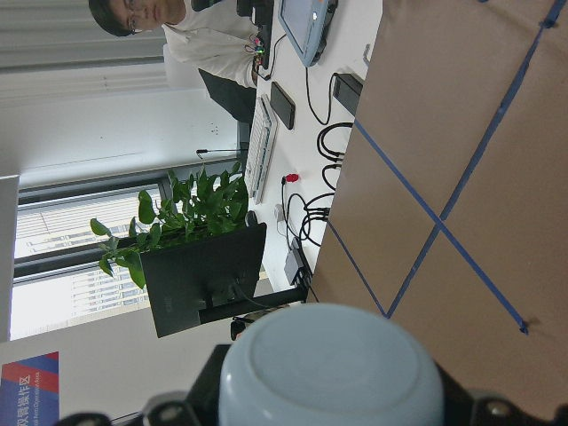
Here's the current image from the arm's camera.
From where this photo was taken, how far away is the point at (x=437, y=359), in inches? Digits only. 23.2
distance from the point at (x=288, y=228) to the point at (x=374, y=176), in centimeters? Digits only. 66.4
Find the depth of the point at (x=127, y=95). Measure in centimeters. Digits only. 336.5
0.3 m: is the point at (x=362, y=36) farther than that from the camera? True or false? True
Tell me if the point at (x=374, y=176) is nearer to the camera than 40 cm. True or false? False
